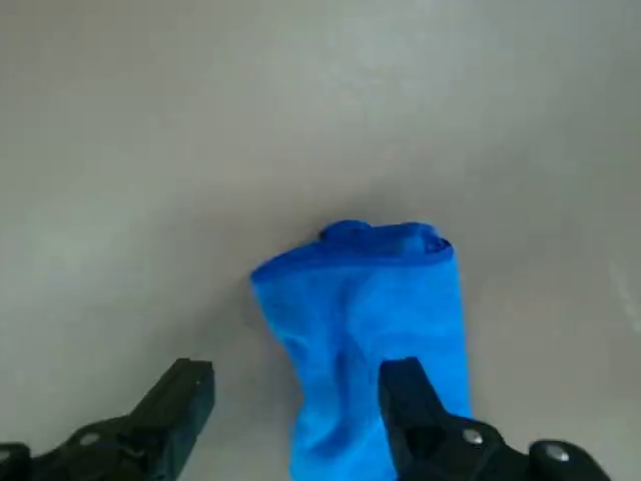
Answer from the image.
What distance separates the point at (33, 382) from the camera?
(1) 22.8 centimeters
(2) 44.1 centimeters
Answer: (1) 22.8 centimeters
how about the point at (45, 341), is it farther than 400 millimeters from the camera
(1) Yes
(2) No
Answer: (2) No
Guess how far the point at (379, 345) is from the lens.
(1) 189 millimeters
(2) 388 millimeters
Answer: (1) 189 millimeters
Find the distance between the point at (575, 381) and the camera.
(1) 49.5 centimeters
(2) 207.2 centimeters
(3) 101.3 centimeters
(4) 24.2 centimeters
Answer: (4) 24.2 centimeters
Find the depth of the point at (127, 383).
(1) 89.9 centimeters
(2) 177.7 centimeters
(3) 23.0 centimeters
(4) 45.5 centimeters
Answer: (3) 23.0 centimeters
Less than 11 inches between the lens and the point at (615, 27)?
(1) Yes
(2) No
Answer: (1) Yes
